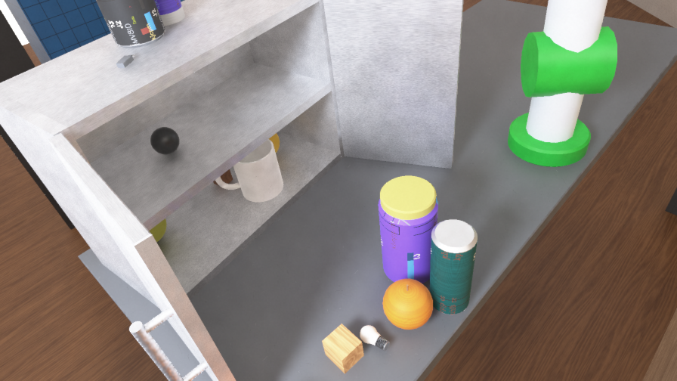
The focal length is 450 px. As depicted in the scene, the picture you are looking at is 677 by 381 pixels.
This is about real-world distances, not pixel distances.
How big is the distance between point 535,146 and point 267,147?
1.538 ft

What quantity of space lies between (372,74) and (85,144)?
0.450 m

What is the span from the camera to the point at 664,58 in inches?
40.12

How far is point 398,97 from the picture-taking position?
753mm

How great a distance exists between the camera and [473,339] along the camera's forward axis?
57.62 inches

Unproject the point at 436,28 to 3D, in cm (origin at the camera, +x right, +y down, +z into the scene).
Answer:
(14.3, -23.7, 65.6)

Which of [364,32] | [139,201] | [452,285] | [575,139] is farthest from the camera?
[575,139]

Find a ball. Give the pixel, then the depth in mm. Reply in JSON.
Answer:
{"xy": [165, 140], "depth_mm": 636}

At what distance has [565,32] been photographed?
2.198ft

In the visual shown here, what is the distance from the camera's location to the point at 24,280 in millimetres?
1889

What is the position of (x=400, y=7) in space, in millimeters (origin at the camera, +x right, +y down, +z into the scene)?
(91, -266, 652)

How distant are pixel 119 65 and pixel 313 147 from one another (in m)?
0.419

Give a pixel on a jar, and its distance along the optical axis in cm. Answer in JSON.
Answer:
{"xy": [407, 227], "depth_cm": 55.4}

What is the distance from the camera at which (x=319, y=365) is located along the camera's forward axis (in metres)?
0.567

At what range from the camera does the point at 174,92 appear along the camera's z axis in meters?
0.744

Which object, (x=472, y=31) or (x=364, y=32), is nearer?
(x=364, y=32)

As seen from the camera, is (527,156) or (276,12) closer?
(276,12)

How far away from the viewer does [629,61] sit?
102.7 centimetres

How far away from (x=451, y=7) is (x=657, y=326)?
1.353 meters

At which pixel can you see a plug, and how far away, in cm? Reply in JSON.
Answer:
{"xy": [125, 60], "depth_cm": 53.9}

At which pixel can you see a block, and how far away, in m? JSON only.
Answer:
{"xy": [343, 348], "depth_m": 0.545}
